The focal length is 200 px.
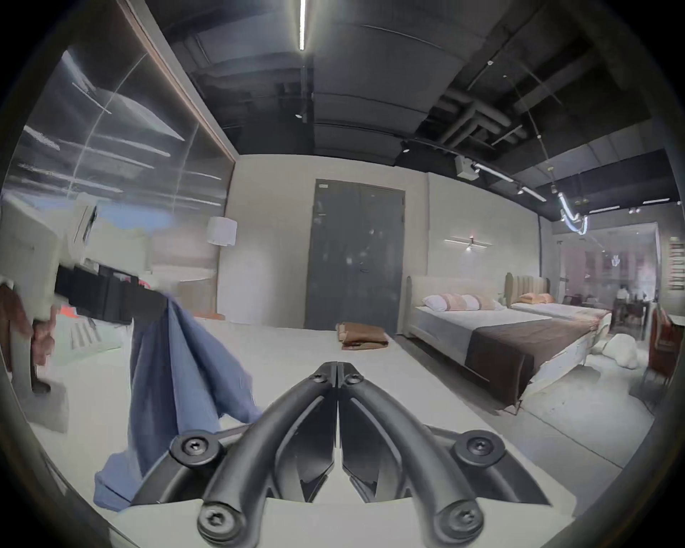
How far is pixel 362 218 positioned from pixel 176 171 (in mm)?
2546

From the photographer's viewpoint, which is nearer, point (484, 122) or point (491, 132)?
point (484, 122)

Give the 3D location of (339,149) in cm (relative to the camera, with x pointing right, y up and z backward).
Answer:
(-5.0, 193.1, -278.0)

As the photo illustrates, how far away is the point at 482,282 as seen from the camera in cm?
310.6

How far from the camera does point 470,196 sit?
3.213m

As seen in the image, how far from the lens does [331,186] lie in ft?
9.675

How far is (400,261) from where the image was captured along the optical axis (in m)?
3.085

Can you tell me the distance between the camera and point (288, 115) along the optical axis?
2830 mm

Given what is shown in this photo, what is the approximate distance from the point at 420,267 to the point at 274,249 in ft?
7.440

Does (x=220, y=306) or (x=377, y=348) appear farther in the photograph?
(x=220, y=306)

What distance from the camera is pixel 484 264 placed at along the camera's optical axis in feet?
10.655

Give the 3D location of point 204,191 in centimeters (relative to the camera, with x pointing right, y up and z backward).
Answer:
(-176.9, 106.5, -208.4)

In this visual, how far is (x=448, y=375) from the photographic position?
1657mm

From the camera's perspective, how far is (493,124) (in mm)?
2072

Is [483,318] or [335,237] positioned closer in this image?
[483,318]

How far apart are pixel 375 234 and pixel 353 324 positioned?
2.008 metres

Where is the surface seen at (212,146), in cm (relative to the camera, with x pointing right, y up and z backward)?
(-172.2, 169.2, -199.8)

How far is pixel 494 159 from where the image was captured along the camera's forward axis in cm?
310.7

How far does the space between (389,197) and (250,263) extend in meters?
2.357

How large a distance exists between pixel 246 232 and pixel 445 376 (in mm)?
3140

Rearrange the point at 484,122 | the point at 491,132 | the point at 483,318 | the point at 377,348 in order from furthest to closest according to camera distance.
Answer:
the point at 491,132, the point at 484,122, the point at 483,318, the point at 377,348

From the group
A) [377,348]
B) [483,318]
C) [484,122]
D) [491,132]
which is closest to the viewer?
[377,348]

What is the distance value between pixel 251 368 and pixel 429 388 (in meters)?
0.685
